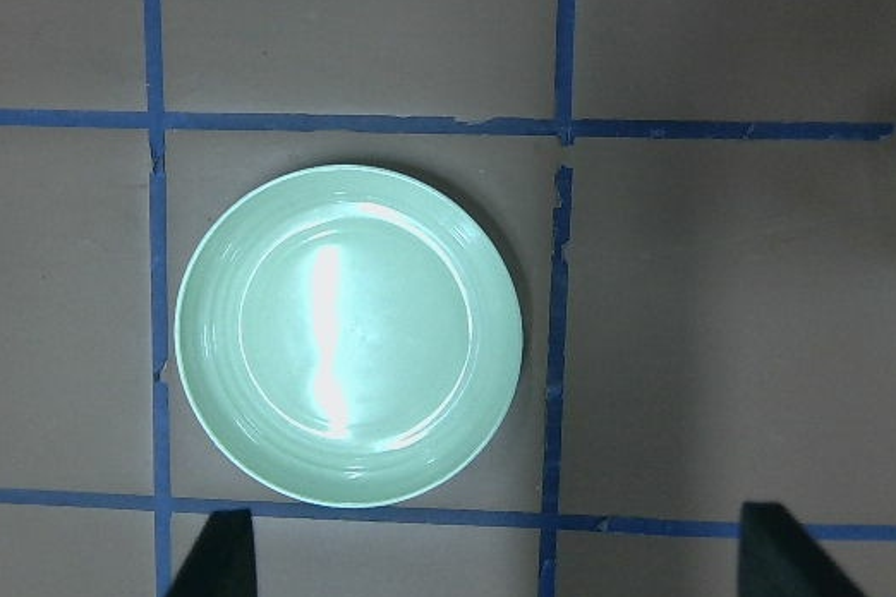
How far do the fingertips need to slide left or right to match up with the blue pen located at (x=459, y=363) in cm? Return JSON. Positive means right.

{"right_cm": null}

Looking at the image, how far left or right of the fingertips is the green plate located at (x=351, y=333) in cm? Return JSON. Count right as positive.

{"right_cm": -6.2}

